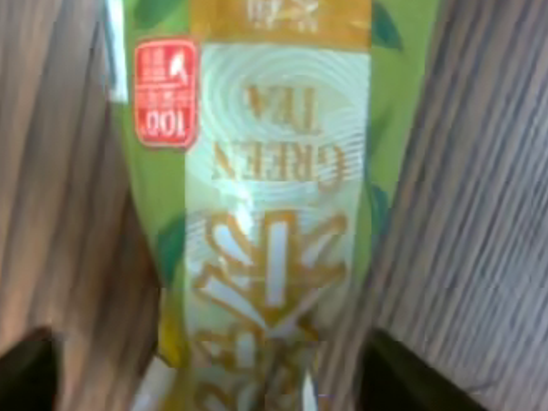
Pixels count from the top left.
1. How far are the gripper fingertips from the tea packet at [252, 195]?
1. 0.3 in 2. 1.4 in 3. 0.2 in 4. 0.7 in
2.
